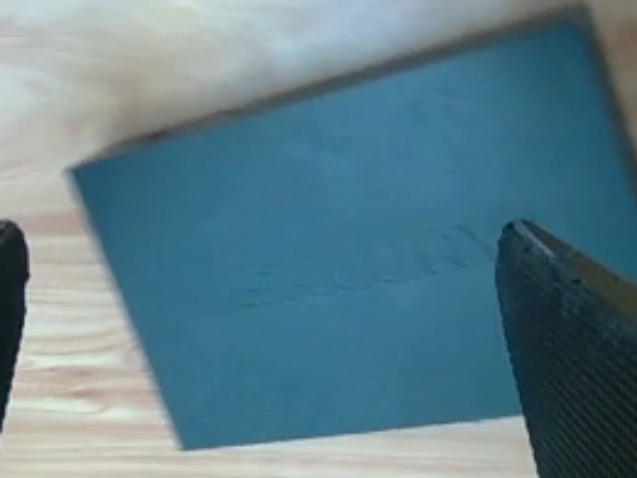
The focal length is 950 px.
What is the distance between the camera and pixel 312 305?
27.4cm

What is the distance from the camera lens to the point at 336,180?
0.839 ft

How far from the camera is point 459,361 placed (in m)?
0.264

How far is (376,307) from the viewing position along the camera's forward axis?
26.7 cm

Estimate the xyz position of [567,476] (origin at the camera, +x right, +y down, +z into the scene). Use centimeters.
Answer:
(3.0, 2.9, 12.2)

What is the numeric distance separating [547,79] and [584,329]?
0.124 meters

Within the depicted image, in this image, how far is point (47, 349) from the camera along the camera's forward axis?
0.354 m

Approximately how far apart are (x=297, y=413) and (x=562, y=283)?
0.588ft

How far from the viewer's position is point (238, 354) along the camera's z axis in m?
0.290

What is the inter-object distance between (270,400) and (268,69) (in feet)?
0.325

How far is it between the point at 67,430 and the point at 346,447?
0.373 feet

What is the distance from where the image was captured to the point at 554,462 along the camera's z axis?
5.00 inches

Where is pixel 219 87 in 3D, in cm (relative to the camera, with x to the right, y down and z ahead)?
(-3.0, -4.6, 28.5)

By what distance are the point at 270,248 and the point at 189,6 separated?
0.251 ft

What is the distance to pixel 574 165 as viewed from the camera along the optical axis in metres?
0.231

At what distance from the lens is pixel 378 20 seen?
25.9 centimetres

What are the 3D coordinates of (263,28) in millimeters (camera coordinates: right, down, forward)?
(-16, -62, 272)

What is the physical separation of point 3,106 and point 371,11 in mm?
137
